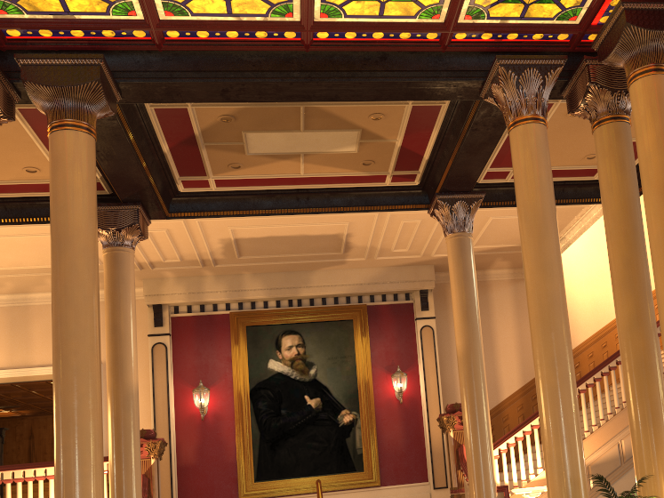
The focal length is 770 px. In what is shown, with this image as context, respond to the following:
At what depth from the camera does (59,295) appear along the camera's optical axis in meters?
6.46

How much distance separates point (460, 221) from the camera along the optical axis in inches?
400

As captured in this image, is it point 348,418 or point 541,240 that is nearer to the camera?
point 541,240

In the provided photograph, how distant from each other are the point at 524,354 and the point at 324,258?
4.48 meters

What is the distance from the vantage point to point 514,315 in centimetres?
1516

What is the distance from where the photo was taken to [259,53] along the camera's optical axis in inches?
291

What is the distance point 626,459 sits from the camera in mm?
10617

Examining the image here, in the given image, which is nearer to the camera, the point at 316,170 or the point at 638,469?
the point at 638,469

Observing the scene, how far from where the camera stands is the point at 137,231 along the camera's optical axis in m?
9.99

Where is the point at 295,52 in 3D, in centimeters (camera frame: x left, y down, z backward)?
(32, -172, -740)

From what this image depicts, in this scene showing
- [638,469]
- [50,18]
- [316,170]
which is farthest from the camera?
[316,170]

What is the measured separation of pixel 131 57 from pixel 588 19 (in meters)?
4.02

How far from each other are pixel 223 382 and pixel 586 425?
6.71 meters

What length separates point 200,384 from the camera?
14029mm

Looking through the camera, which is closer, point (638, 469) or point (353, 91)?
point (638, 469)

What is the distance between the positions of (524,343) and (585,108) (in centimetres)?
840

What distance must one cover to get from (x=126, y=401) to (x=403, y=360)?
643 cm

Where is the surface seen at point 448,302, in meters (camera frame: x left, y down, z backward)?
(-2.31, 1.04, -15.20)

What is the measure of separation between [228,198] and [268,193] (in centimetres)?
52

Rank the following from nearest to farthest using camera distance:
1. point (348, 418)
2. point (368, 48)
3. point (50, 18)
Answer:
1. point (50, 18)
2. point (368, 48)
3. point (348, 418)

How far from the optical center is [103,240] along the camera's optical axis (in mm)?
9946

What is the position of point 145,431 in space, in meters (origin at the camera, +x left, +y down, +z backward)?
(2.44, 2.43, -10.46)

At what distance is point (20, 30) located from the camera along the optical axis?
7.09 meters
